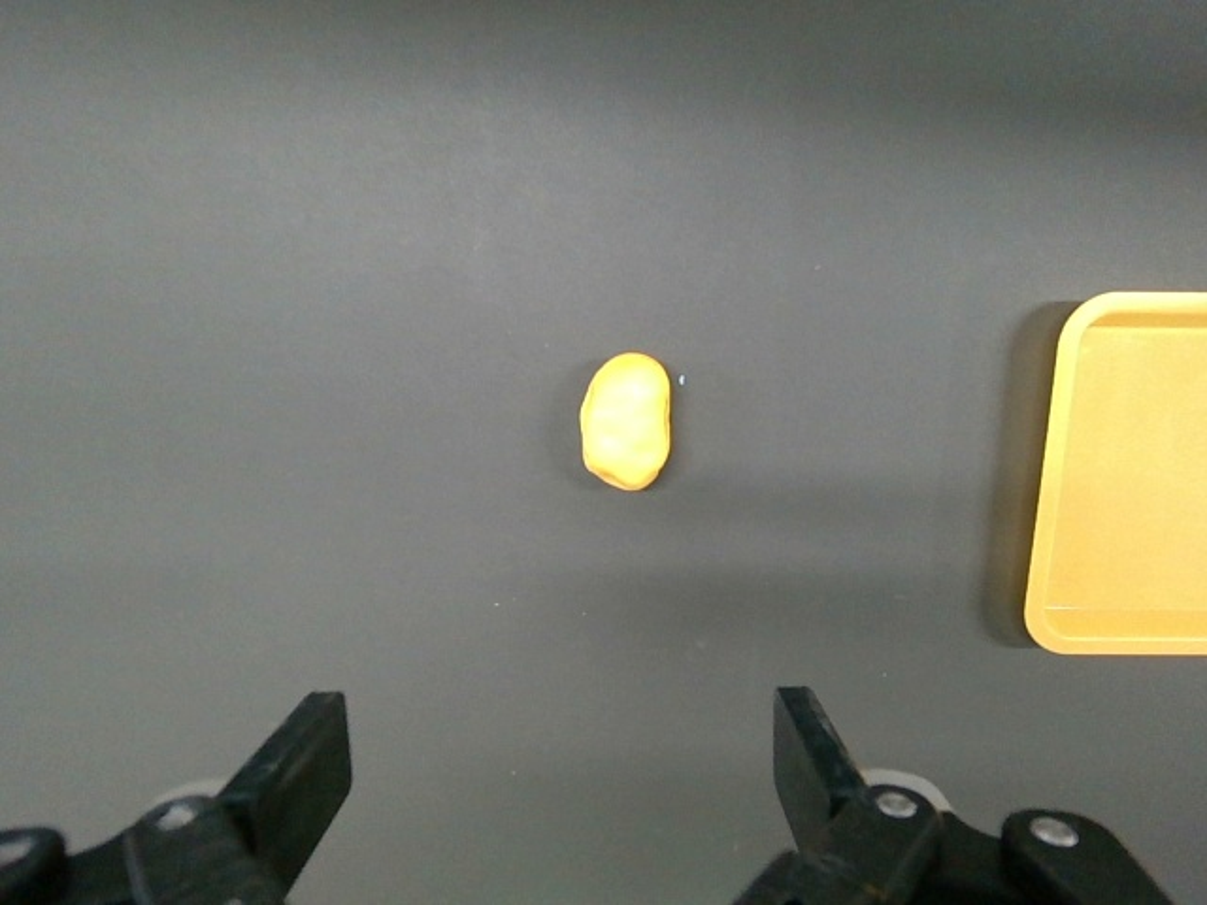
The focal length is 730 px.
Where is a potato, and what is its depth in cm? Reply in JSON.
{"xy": [627, 421], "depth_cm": 48.4}
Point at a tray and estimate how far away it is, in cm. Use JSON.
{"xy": [1124, 472], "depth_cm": 53.9}
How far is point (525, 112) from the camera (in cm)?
49.1
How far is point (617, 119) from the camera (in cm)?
49.2
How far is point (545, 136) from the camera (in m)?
0.495
